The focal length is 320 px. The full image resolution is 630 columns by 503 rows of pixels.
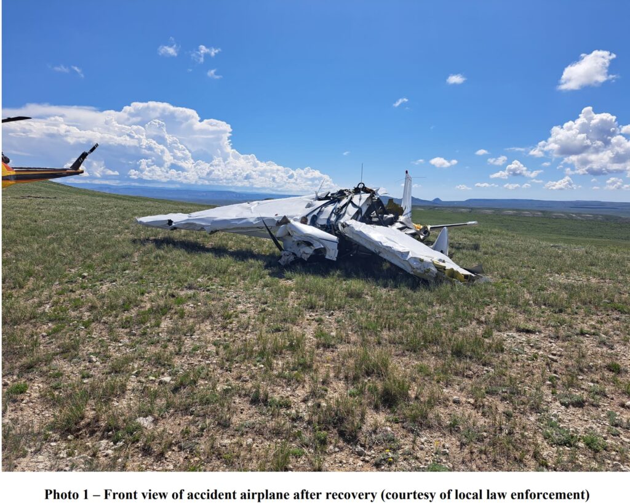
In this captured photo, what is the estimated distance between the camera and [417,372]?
603cm

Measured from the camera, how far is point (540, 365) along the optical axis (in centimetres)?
638

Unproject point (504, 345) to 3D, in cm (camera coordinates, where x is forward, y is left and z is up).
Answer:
(714, -420, -209)

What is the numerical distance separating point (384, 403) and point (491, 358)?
9.32 feet

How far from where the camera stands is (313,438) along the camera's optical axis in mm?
4402

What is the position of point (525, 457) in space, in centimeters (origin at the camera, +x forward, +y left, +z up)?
(415, -271, -266)

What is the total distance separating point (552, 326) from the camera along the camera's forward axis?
26.9 ft

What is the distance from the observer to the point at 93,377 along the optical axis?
5.68 metres

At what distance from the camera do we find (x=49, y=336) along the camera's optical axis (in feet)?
22.7

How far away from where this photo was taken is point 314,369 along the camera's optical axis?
609 centimetres

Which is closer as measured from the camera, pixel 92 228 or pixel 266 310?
pixel 266 310

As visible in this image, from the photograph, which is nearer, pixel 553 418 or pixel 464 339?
pixel 553 418

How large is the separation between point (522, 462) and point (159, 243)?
15224mm

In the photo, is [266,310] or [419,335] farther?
[266,310]

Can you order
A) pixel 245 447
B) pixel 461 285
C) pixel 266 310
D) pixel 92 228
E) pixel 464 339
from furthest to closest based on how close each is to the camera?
1. pixel 92 228
2. pixel 461 285
3. pixel 266 310
4. pixel 464 339
5. pixel 245 447

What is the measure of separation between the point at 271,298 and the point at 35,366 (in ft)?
17.6

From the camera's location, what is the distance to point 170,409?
4914mm

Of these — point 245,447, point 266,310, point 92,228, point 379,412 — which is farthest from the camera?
point 92,228

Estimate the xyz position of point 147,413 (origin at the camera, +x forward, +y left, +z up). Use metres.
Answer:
(4.79, 2.49, -2.41)

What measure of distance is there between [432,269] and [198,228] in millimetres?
10249

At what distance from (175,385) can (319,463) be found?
113 inches

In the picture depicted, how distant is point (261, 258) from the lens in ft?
47.0

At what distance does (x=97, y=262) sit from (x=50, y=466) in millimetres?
9427
